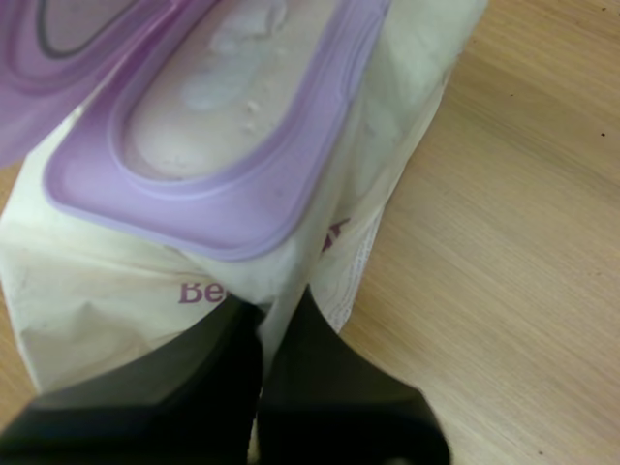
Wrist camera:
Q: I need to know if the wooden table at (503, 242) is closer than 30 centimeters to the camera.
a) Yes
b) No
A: a
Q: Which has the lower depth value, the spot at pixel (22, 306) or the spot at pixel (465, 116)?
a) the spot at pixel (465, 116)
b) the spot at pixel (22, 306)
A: b
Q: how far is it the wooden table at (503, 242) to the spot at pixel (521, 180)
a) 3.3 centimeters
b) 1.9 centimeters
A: a
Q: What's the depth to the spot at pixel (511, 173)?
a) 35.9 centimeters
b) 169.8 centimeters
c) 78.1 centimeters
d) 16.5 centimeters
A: d
